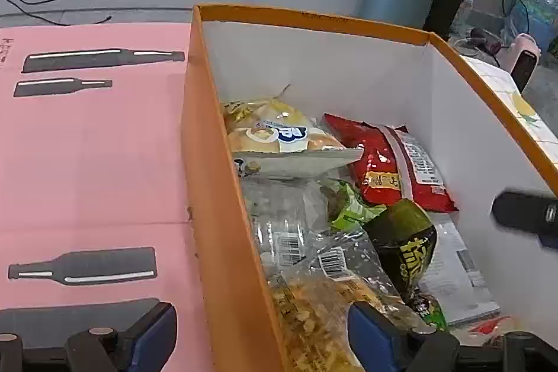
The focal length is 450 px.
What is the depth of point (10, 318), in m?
0.226
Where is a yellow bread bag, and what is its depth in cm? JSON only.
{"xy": [279, 133], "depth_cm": 30.7}
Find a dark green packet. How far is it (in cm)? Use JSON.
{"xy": [407, 246], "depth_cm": 25.8}
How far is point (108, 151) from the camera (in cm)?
32.9
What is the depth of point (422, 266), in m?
0.264
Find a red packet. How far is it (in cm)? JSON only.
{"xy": [397, 166], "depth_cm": 33.3}
